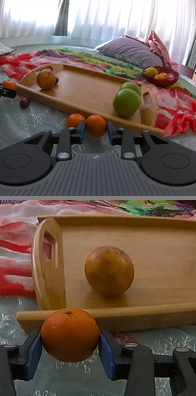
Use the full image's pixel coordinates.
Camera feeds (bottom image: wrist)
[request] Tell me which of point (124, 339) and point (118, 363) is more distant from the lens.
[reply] point (124, 339)
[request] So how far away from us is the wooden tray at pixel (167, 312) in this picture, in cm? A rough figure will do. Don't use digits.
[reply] twenty-one centimetres
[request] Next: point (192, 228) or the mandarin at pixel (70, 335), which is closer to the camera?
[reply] the mandarin at pixel (70, 335)
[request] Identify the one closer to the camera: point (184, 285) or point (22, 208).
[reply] point (184, 285)
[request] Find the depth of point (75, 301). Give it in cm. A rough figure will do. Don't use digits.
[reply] twenty-four centimetres
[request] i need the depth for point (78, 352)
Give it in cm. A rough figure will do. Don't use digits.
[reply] thirteen centimetres
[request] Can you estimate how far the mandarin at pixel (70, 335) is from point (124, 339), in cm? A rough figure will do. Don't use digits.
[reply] nine centimetres
